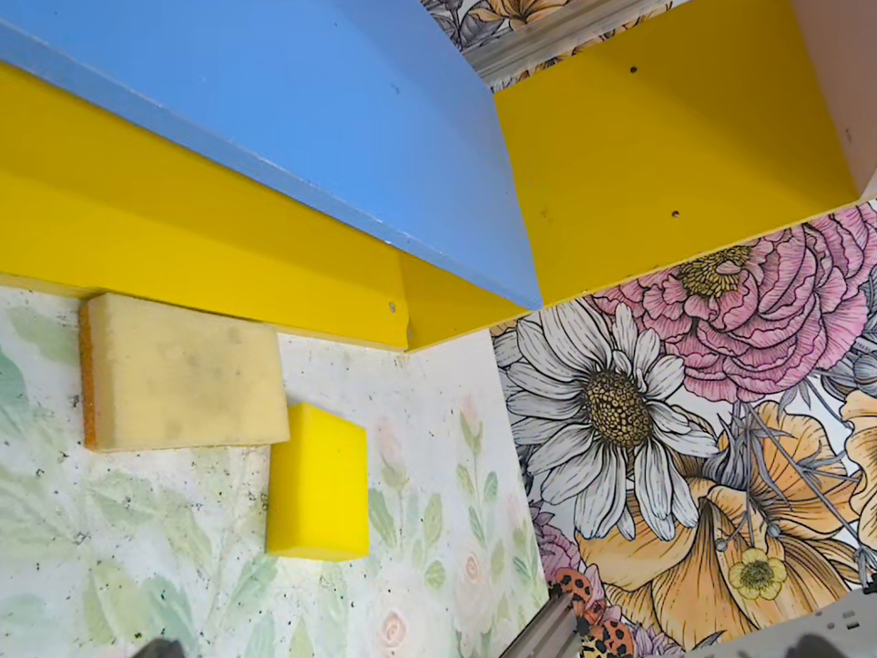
**Question:** Looking through the back of a transparency of this image, is the small bright yellow sponge at (320, 463) on the right or left of the pale yellow sponge at (179, 372)?
**Answer:** left

**Question:** Which way should a wrist camera swing, left or right, to re-center its view from the small bright yellow sponge at (320, 463) to the pale yellow sponge at (179, 372)?
**Answer:** left

